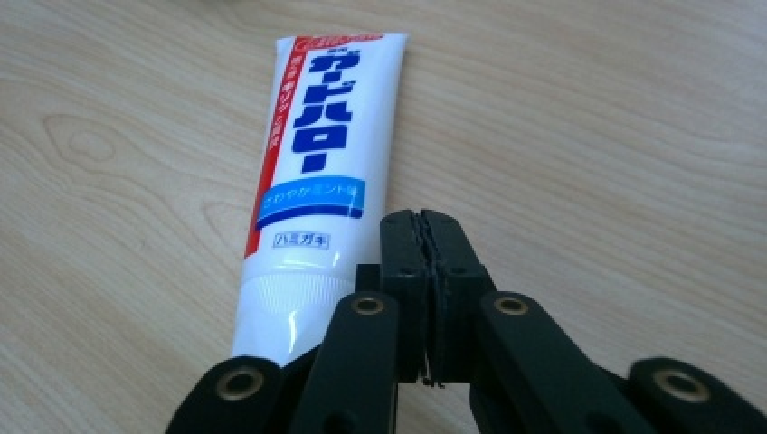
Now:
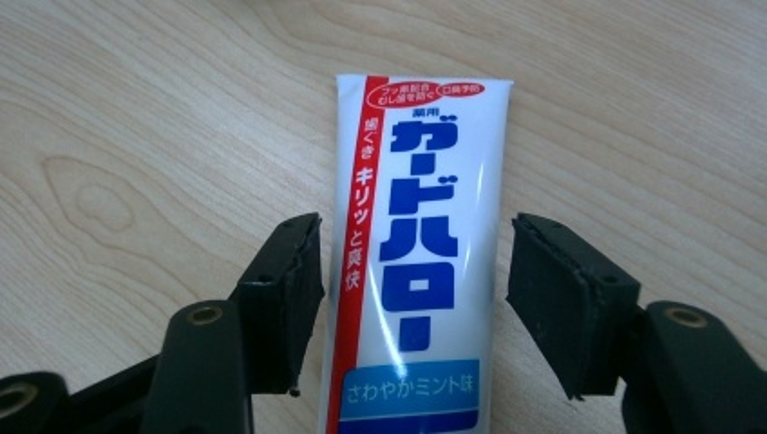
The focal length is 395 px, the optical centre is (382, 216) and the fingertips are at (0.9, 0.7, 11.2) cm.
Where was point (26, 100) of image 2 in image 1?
[34, 79]
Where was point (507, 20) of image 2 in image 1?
[409, 3]
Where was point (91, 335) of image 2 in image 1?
[74, 234]
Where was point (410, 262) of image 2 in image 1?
[315, 126]
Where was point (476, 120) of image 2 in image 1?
[375, 52]
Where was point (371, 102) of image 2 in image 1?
[298, 48]
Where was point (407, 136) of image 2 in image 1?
[322, 63]
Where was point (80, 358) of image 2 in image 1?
[63, 251]
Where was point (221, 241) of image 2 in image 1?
[185, 161]
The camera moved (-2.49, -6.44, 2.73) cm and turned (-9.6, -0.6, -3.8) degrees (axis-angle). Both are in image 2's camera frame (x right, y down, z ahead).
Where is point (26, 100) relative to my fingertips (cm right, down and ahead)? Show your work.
In image 1: (34, 79)
Lens distortion: small
Corrected for the turn = (34, 79) rotated by (9.6, 0.6, 3.8) degrees = (26, -24)
Parallax in y = -24 − 100 = -124 px
Pixels from centre = -24 − 216 = -240 px
Depth = (focal length × move down − pixels from centre × move ahead) / parallax = (395 × (-6.44) − (-240) × 2.73) / (-124) = (-2543.8 − (-655.2)) / (-124) = -1888.6 / (-124) = 15.2 cm
Right of the camera ≈ -13.9 cm
Down from the camera ≈ -4.5 cm
From the fingertips = (right, down, depth) − fingertips = (-13.9, -4.5, 15.2) − (0.9, 0.7, 11.2) = (-14.8, -5.2, 4.0) cm
Would the fingertips close on that exact spot? no
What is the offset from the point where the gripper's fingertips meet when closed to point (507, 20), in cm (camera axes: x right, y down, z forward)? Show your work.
In image 1: (409, 3)
Lens distortion: small
Corrected for the turn = (409, 3) rotated by (9.6, 0.6, 3.8) degrees = (435, -89)
Parallax in y = -89 − 20 = -109 px
Pixels from centre = -89 − 216 = -305 px
Depth = (focal length × move down − pixels from centre × move ahead) / parallax = (395 × (-6.44) − (-305) × 2.73) / (-109) = (-2543.8 − (-832.65)) / (-109) = -1711.15 / (-109) = 15.7 cm
Right of the camera = (x − centre x) × depth / focal length = (507 − 382) × 15.7 / 395 = 5.0 cm
Down from the camera = (y − centre y) × depth / focal length = (20 − 216) × 15.7 / 395 = -7.8 cm
From the fingertips = (right, down, depth) − fingertips = (5.0, -7.8, 15.7) − (0.9, 0.7, 11.2) = (4.1, -8.5, 4.5) cm
Would the fingertips close on that exact spot? no
